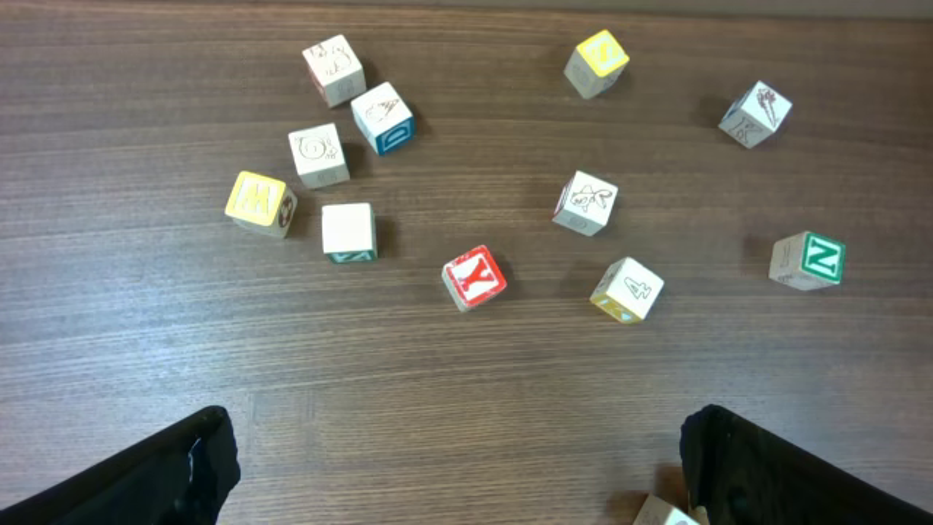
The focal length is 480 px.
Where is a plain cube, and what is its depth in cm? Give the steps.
Position in the image: (588, 196)
Opposite edges: (575, 229), (596, 178)
Apparent span = √((596 − 575)² + (229 − 178)²) = 55 px
Real span ≈ 3.6 cm
Distance = focal length × real span / apparent span = 480 × 3.6 / 55 = 31.4 cm
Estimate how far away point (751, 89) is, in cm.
34.5
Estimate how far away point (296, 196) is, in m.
0.324
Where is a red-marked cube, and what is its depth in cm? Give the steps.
Position in the image: (471, 274)
Opposite edges: (450, 291), (496, 265)
Apparent span = √((496 − 450)² + (291 − 265)²) = 53 px
Real span ≈ 3.2 cm
Distance = focal length × real span / apparent span = 480 × 3.2 / 53 = 29.0 cm
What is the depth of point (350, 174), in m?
0.331
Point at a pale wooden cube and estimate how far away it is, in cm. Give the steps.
Position in the image: (752, 118)
Opposite edges: (736, 101), (776, 130)
Apparent span = √((776 − 736)² + (130 − 101)²) = 49 px
Real span ≈ 3.5 cm
Distance = focal length × real span / apparent span = 480 × 3.5 / 49 = 34.3 cm
